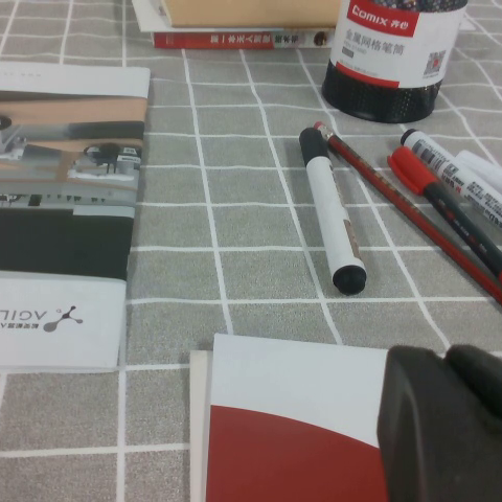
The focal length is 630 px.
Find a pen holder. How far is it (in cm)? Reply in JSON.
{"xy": [393, 44], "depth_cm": 41.7}
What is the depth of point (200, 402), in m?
0.256
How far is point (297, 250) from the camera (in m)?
0.335
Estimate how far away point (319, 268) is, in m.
0.325
